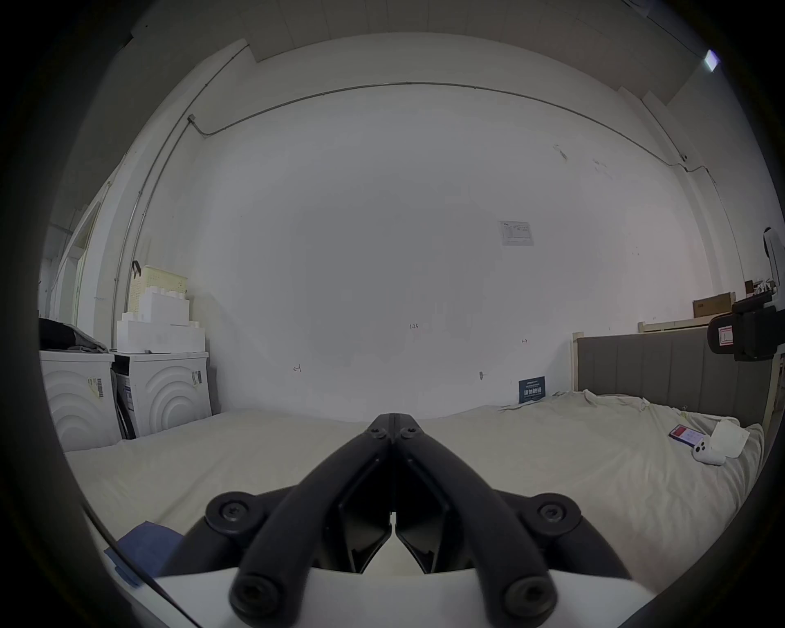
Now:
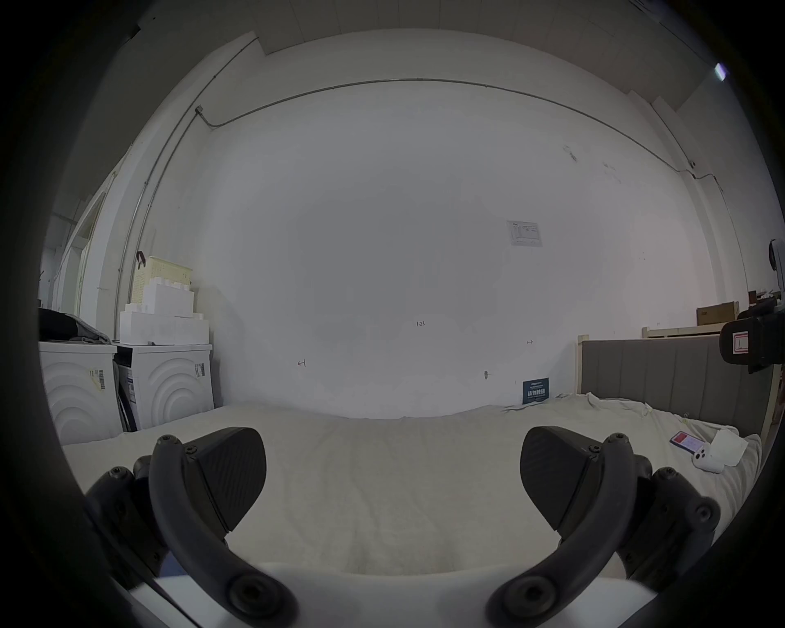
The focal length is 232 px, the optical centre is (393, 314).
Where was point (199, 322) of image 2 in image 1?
[195, 330]
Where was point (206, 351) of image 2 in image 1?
[203, 359]
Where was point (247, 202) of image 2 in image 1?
[240, 210]
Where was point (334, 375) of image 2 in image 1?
[329, 380]
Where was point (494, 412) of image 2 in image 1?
[490, 412]
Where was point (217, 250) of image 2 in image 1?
[212, 258]
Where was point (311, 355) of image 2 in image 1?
[306, 361]
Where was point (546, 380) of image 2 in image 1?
[542, 379]
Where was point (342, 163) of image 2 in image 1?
[333, 169]
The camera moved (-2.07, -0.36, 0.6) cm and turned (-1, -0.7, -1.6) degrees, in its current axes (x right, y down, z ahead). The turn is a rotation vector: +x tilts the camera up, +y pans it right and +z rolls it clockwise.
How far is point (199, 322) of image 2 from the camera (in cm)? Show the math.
Same point in image 1: (195, 330)
Lens distortion: too large to triangulate
Estimated depth ≈ 106.0 cm
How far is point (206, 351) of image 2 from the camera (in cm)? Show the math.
Same point in image 1: (203, 359)
Lens distortion: too large to triangulate
Estimated depth ≈ 105.5 cm
